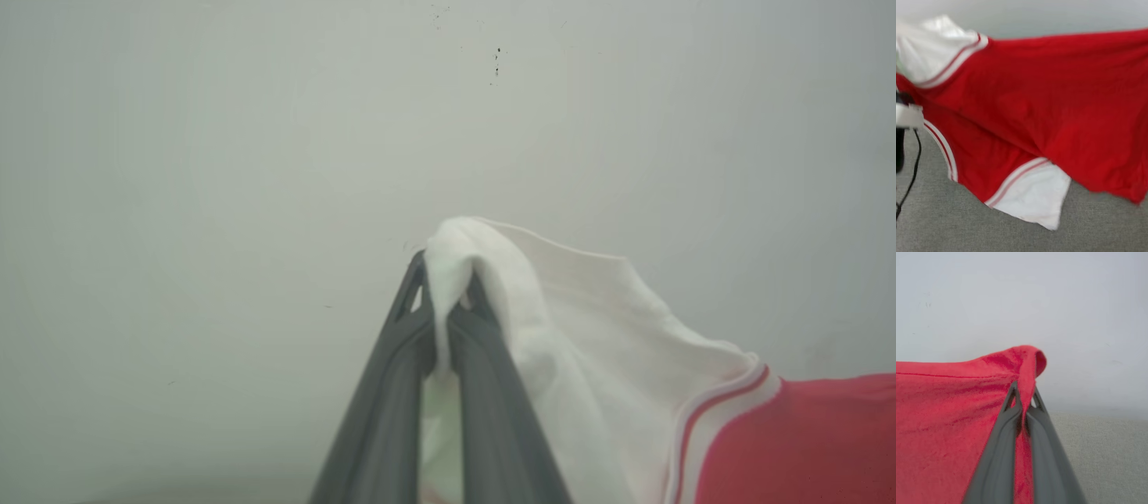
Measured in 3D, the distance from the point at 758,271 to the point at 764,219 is 86 millimetres.
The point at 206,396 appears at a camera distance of 559 millimetres.
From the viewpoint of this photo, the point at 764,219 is 594 millimetres away.
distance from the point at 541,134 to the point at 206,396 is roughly 610 millimetres
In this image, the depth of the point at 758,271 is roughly 604 millimetres.
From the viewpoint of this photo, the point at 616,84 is 542 millimetres away.
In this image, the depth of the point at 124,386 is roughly 550 millimetres.
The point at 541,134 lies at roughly 539 millimetres from the camera.
